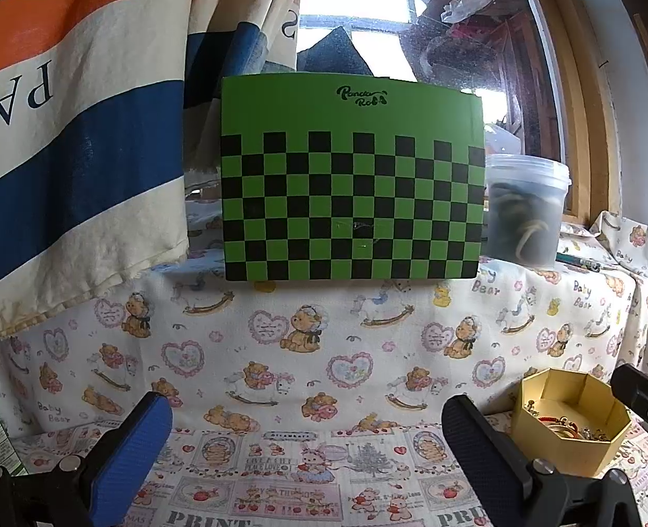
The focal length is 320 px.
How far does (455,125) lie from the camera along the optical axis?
0.611 ft

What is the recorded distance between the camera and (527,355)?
25.6 cm

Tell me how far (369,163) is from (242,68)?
0.122m

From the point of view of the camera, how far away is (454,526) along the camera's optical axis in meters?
0.140

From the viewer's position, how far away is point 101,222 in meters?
0.152

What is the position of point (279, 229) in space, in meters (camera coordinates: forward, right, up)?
(0.192, -0.027, 0.021)

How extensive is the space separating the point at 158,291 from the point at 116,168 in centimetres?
10.0

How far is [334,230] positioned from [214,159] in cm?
11.7

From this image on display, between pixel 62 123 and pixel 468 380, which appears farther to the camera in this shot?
pixel 468 380

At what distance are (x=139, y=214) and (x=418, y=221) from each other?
170mm

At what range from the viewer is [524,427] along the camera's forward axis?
7.97 inches

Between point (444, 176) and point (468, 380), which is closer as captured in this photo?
point (444, 176)

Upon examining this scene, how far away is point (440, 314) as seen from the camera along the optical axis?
23.5cm

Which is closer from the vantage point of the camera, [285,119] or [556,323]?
[285,119]

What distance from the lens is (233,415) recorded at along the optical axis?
238 mm

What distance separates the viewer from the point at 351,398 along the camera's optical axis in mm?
245

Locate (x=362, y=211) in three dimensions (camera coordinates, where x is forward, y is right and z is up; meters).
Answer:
(0.194, 0.024, 0.032)

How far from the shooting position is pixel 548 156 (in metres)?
0.760

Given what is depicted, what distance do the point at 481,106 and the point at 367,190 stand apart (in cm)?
10.7

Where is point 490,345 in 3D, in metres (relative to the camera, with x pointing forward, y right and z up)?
(0.248, 0.148, -0.068)

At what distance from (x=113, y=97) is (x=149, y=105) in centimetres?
2.4
